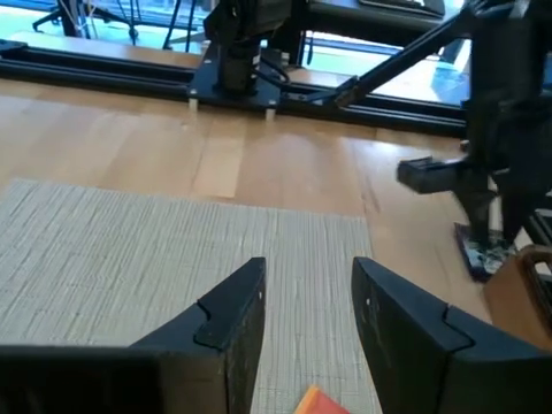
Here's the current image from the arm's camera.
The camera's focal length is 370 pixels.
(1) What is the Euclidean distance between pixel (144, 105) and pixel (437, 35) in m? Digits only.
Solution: 0.379
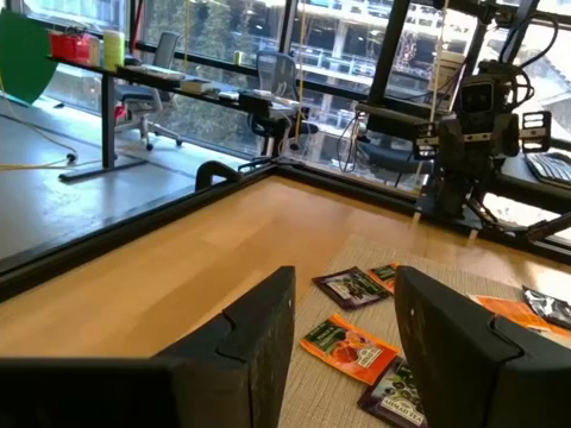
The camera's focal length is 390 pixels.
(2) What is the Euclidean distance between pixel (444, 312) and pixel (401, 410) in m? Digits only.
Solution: 0.258
